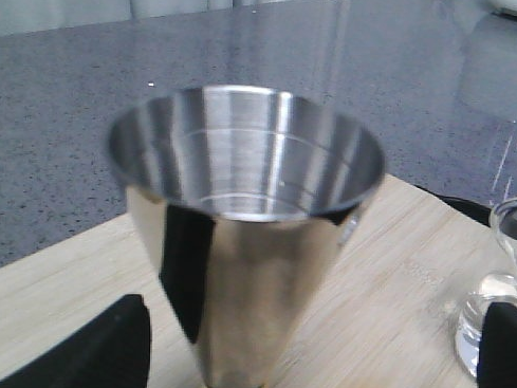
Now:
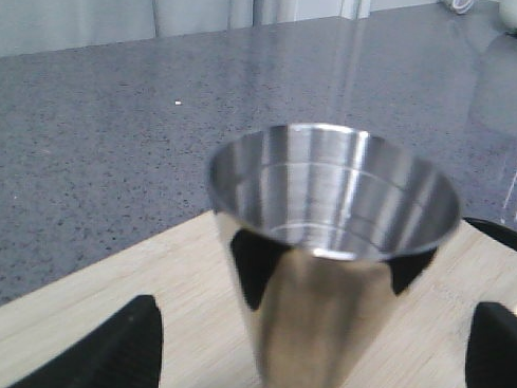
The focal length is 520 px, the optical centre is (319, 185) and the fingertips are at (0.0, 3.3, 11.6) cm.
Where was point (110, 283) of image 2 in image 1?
[68, 265]
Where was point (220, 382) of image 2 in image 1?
[177, 363]
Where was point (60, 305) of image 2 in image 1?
[15, 287]
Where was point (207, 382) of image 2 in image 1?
[164, 363]
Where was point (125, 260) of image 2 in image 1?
[84, 242]
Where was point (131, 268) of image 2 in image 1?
[90, 249]
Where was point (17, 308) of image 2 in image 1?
out of view
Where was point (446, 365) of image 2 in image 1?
[413, 341]
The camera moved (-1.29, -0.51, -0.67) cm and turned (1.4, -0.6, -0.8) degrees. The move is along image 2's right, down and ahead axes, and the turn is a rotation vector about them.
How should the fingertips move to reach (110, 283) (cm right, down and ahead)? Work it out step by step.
Same point in image 1: (68, 265)
Lens distortion: small
Corrected for the turn = (68, 265) rotated by (-1.4, 0.6, 0.8) degrees = (73, 274)
Parallax in x = 73 - 110 = -37 px
Pixels from centre = 73 - 319 = -246 px
Depth = (focal length * move right - pixels from centre * move ahead) / parallax = (520 * (-1.29) - (-246) * (-0.67)) / (-37) = (-670.8 - 164.82) / (-37) = -835.62 / (-37) = 22.6 cm
Right of the camera = (x - centre x) * depth / focal length = (110 - 319) * 22.6 / 520 = -9.1 cm
Down from the camera = (y - centre y) * depth / focal length = (283 - 185) * 22.6 / 520 = 4.3 cm
From the fingertips = (right, down, depth) - fingertips = (-9.1, 4.3, 22.6) - (0.0, 3.3, 11.6) = (-9.1, 1.0, 11.0) cm
Between the fingers? no
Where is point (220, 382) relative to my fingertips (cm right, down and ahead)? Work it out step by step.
Same point in image 1: (177, 363)
Lens distortion: small
Corrected for the turn = (177, 363) rotated by (-1.4, 0.6, 0.8) degrees = (179, 375)
Parallax in x = 179 - 220 = -41 px
Pixels from centre = 179 - 319 = -140 px
Depth = (focal length * move right - pixels from centre * move ahead) / parallax = (520 * (-1.29) - (-140) * (-0.67)) / (-41) = (-670.8 - 93.8) / (-41) = -764.6 / (-41) = 18.6 cm
Right of the camera = (x - centre x) * depth / focal length = (220 - 319) * 18.6 / 520 = -3.5 cm
Down from the camera = (y - centre y) * depth / focal length = (382 - 185) * 18.6 / 520 = 7.0 cm
From the fingertips = (right, down, depth) - fingertips = (-3.5, 7.0, 18.6) - (0.0, 3.3, 11.6) = (-3.5, 3.7, 7.0) cm
Between the fingers? no
